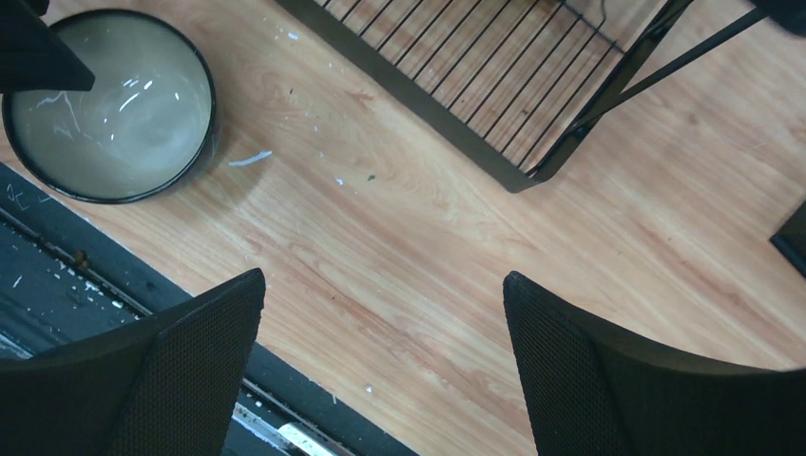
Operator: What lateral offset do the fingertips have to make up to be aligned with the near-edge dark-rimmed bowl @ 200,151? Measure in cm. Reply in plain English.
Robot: Something like 11.9 centimeters left.
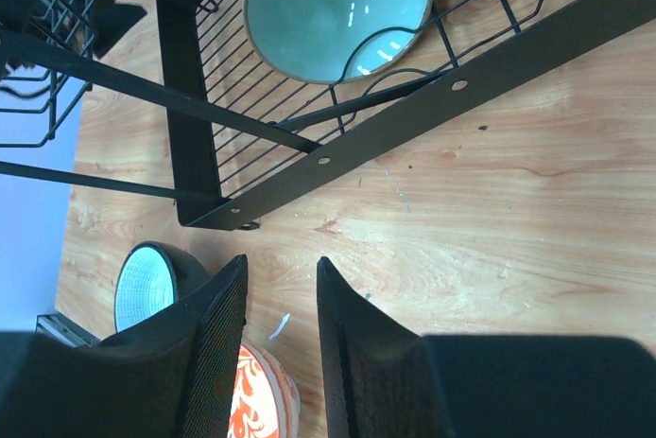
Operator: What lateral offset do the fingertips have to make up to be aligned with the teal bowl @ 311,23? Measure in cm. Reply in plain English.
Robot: Something like 1.5 centimeters right.
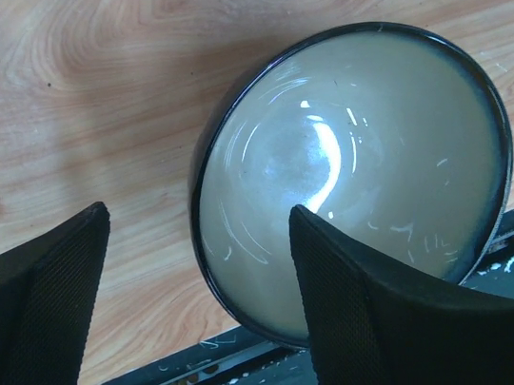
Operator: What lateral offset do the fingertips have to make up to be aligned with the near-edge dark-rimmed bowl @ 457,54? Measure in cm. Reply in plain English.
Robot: Something like 8.7 centimeters right.
